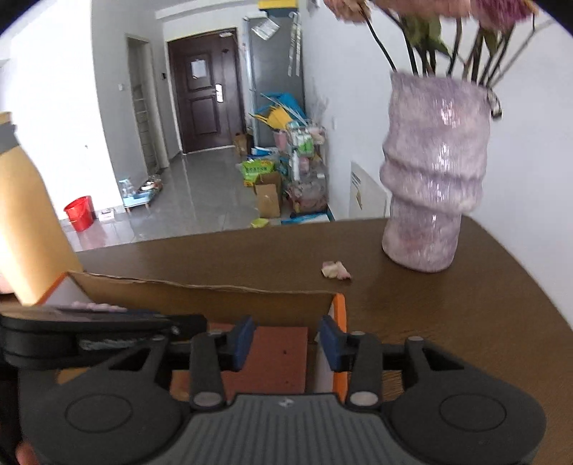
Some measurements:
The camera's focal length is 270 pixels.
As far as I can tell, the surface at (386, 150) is 274 millimeters from the camera.
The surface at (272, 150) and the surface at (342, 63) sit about 1481 millimeters from each other.
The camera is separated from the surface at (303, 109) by 2349 millimeters.
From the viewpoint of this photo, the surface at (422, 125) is 213 millimeters away.
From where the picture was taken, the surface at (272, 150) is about 2518 millimeters away.
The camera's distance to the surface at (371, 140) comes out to 958 millimeters.
